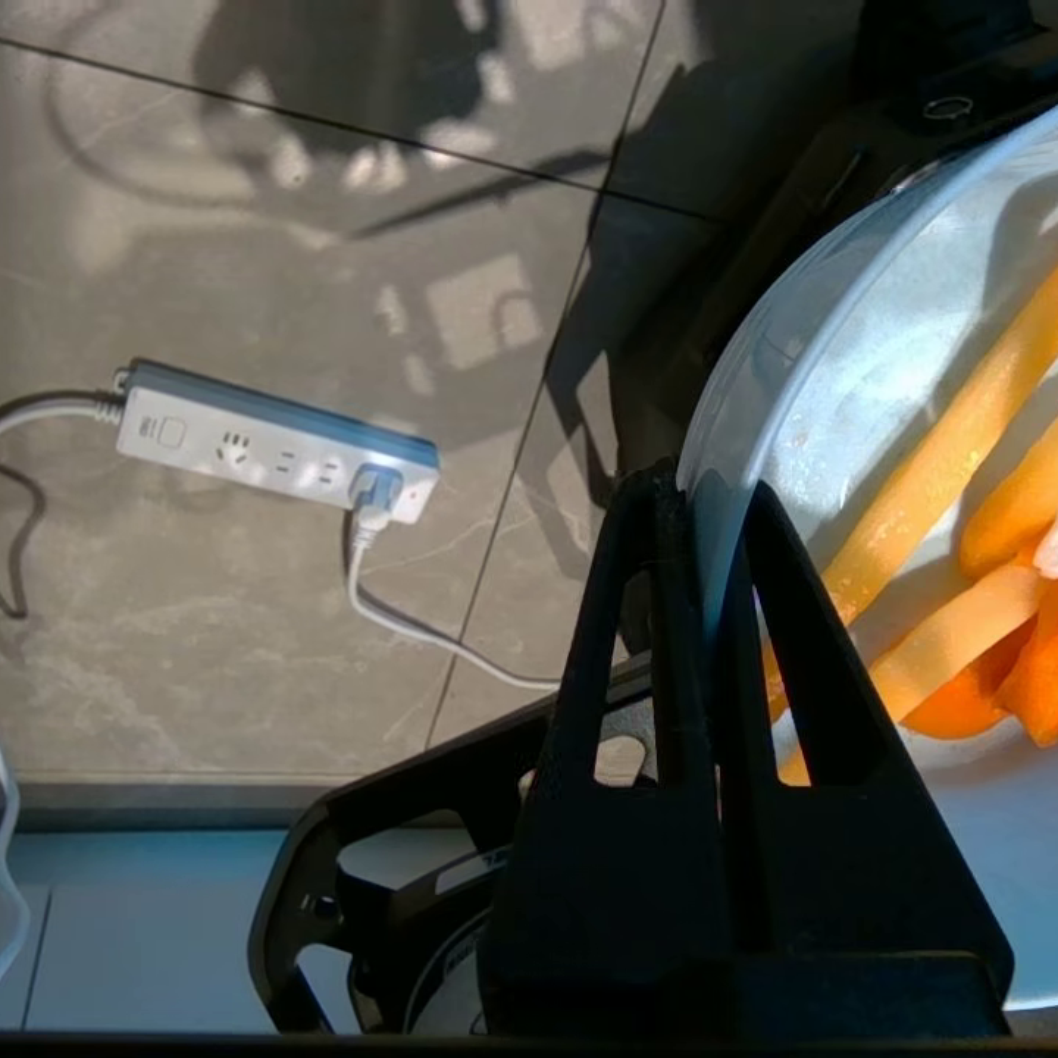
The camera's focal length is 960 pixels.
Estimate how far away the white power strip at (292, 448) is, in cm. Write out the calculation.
Actual size ≈ 20.6 cm
Edges: (125, 404), (433, 486)
Size in the image = √((433 − 125)² + (486 − 404)²) = 319 px
Depth = focal length × actual size ÷ size in the image = 960 × 20.6 ÷ 319 = 62.0 cm
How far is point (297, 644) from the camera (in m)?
0.795
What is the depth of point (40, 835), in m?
0.857
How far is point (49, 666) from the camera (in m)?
0.748
